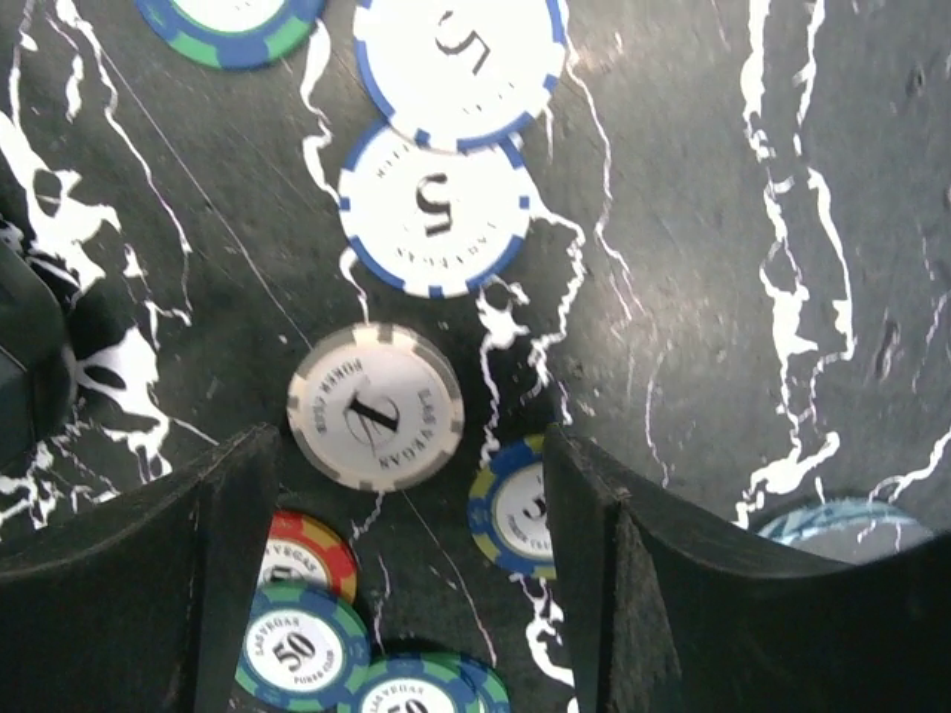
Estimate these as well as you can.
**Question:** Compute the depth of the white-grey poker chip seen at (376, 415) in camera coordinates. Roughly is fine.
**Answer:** ~147 mm

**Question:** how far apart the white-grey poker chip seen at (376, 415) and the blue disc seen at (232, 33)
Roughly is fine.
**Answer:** ~83 mm

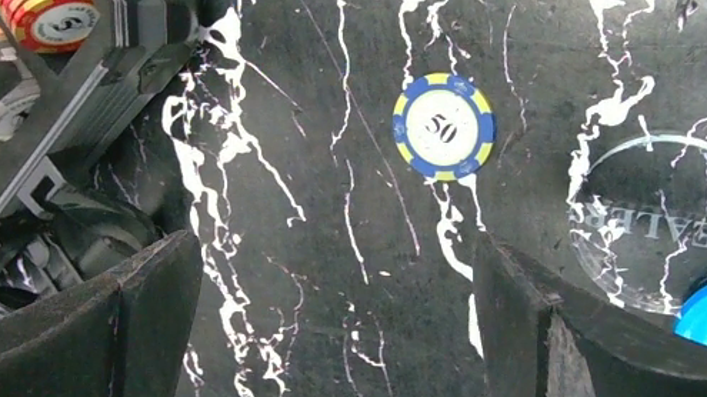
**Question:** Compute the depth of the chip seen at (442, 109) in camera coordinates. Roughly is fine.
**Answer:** ~225 mm

